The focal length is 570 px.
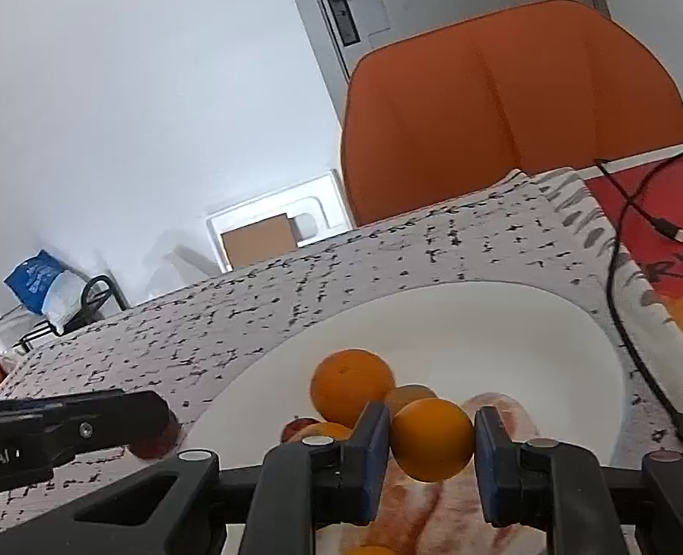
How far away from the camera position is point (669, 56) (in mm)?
1151

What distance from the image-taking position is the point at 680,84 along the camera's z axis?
1148 mm

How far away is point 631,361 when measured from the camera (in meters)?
0.241

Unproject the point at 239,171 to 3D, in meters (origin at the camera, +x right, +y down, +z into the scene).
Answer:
(-0.340, -0.344, 1.822)

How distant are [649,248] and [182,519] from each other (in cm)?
34.8

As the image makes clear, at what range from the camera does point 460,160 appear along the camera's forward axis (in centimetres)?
74.8

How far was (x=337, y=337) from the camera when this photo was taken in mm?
317

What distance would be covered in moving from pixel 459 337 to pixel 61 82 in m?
1.937

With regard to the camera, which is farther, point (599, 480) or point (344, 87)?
point (344, 87)

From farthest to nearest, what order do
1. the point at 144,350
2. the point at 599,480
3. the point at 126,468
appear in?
the point at 144,350 > the point at 126,468 > the point at 599,480

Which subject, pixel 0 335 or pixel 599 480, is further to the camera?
pixel 0 335

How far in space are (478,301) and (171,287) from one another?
1.604 metres

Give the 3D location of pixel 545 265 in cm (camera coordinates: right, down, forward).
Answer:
(13.4, -0.8, 35.7)

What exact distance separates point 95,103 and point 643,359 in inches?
76.12

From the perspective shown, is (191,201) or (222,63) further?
(191,201)

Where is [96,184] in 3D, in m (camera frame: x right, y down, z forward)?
(-0.888, -0.328, 1.890)

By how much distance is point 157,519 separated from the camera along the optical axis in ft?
0.234

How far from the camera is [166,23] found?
1.631 m

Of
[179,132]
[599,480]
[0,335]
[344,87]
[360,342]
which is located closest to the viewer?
[599,480]

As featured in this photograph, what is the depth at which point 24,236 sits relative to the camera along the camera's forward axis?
2006 mm

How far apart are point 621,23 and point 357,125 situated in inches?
45.05

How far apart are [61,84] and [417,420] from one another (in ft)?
6.686

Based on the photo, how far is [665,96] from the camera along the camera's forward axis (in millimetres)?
643
